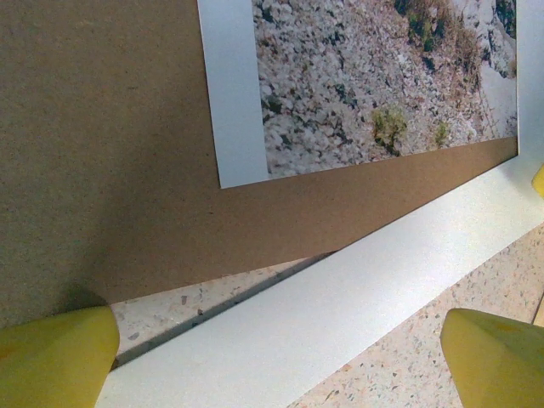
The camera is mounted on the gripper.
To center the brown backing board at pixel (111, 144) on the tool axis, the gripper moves 4 centimetres left and 5 centimetres up.
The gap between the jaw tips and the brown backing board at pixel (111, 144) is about 7 centimetres.
